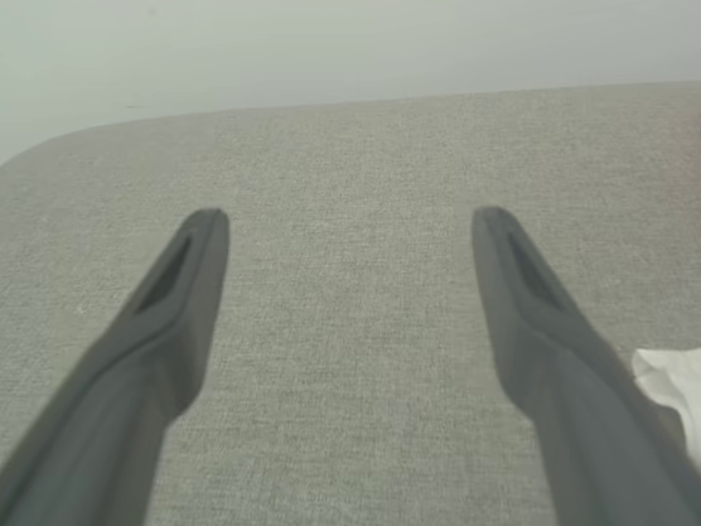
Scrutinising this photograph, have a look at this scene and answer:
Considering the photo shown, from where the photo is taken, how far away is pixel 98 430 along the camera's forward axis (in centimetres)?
7.1

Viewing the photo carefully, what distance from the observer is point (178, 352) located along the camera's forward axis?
8.5 cm

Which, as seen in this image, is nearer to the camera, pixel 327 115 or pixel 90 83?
pixel 327 115

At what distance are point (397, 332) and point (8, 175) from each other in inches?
14.72

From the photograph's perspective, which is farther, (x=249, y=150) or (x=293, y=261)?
(x=249, y=150)

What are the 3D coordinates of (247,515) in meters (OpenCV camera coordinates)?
(-0.035, 0.086, 0.224)

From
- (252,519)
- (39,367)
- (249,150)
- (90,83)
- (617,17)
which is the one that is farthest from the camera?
(90,83)

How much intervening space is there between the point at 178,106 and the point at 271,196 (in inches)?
16.91

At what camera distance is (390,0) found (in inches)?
24.45

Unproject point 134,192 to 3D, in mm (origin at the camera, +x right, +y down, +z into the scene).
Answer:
(-144, -47, 413)

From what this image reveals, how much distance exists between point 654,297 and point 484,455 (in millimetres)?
106

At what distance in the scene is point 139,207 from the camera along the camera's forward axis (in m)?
0.39

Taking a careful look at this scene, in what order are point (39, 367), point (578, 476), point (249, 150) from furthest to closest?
1. point (249, 150)
2. point (39, 367)
3. point (578, 476)

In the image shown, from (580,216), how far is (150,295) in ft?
0.88

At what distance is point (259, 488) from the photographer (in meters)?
0.23

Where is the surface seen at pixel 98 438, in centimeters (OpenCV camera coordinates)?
(-2.7, 1.9, 7.1)

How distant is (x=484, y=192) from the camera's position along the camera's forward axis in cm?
34.3

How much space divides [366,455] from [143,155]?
0.32 meters

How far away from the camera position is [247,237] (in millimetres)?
345

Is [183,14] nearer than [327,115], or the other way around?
[327,115]

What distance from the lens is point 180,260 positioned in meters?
0.10

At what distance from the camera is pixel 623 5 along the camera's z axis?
1.929 ft

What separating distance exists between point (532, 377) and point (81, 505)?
0.177 ft
